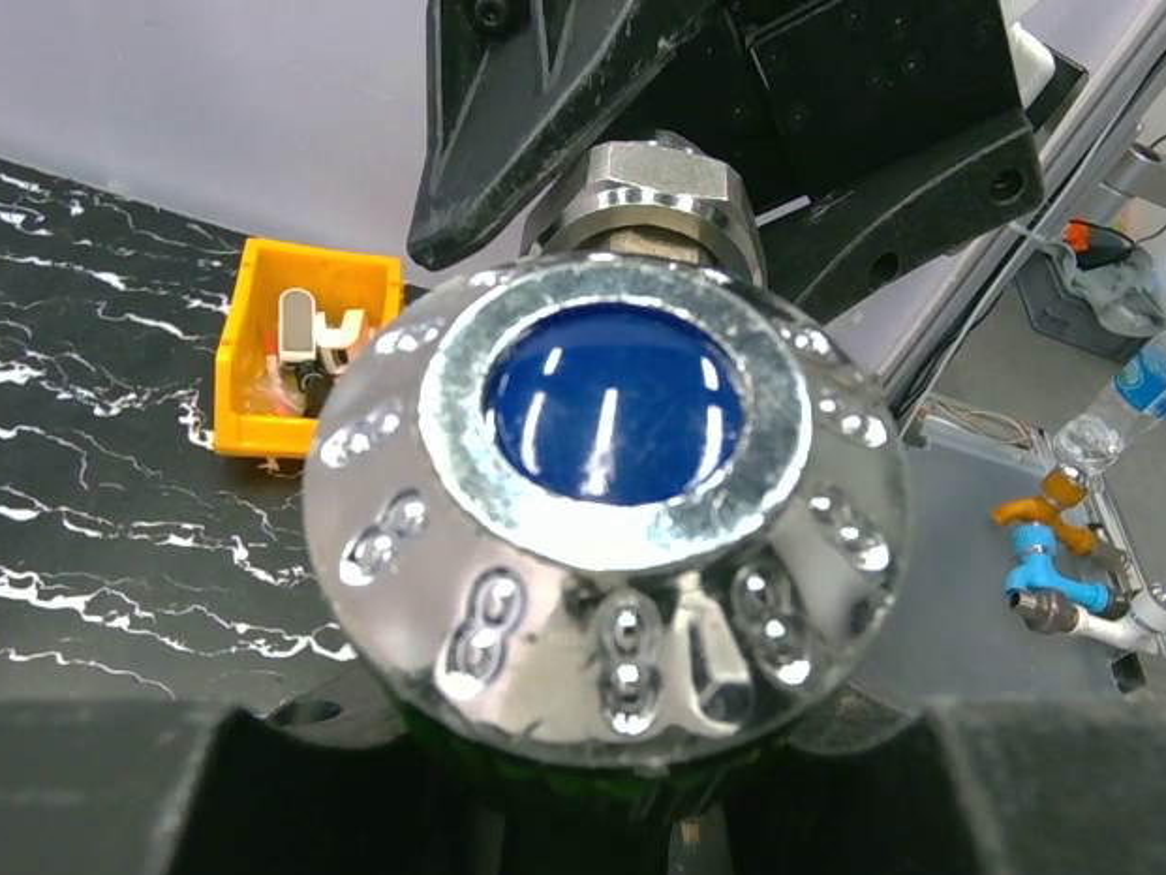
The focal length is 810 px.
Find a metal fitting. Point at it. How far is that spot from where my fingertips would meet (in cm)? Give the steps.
Where the fingertips would meet: pixel (597, 555), depth ~ 14.9 cm
Metal fitting: pixel (650, 198), depth ~ 12.3 cm
Ahead = object depth - fingertip depth = 12.3 - 14.9 = -2.6 cm
Right of the fingertips ~ 0.8 cm
Down from the fingertips ~ -5.7 cm
Distance = sqrt(ahead**2 + right**2 + down**2) = sqrt((-2.6)**2 + 0.8**2 + (-5.7)**2) = 6.3 cm
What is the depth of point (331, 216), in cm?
77.7
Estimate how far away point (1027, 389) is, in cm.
245.8
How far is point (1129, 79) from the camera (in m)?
0.59
